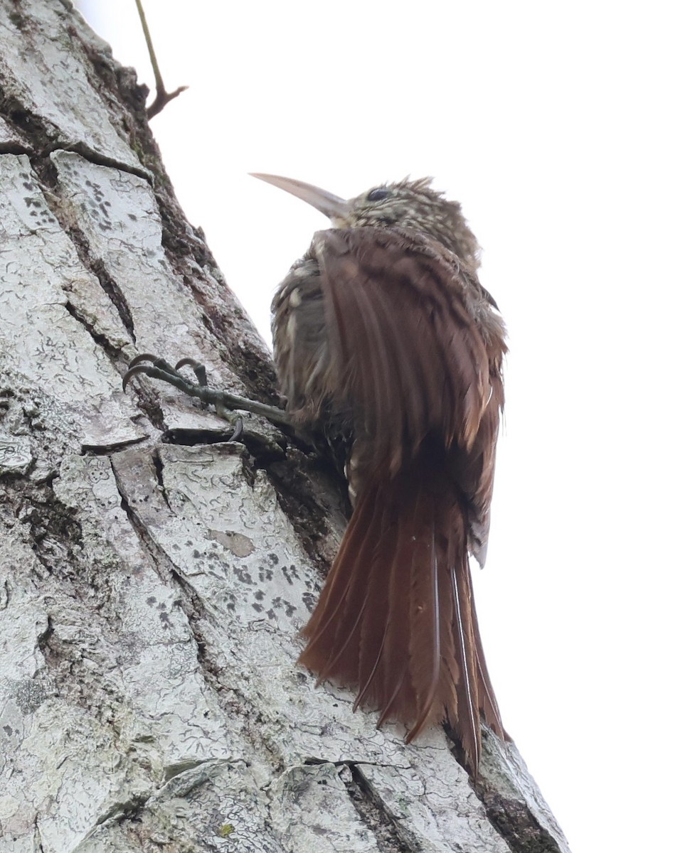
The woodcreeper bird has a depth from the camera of 41.1 cm.
